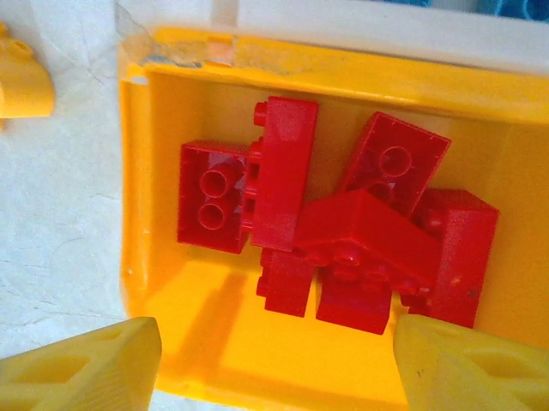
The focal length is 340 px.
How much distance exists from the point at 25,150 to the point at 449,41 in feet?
0.691

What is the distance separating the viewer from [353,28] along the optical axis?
0.261ft

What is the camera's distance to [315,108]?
0.125 m

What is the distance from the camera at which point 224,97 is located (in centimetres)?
15.8

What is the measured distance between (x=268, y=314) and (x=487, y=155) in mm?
125

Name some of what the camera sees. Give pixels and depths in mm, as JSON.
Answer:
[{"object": "white container", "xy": [387, 35], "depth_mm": 79}, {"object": "yellow-orange container", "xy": [137, 171], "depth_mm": 136}]

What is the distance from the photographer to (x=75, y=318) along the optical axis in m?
0.220

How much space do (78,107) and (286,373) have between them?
16.5 cm

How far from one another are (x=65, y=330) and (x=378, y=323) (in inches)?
7.96

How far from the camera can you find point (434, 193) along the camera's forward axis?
0.490 feet

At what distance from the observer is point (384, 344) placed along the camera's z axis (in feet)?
0.488

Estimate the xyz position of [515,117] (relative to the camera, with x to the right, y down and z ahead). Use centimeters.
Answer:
(6.0, -2.2, 8.2)

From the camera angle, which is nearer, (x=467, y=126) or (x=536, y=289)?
(x=536, y=289)

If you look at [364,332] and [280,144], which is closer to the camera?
[280,144]

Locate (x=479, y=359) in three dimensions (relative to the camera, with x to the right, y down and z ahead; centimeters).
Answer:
(4.3, 3.2, 6.9)

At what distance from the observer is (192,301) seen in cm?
15.9

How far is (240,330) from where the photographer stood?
5.75 inches

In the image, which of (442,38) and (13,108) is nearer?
(442,38)
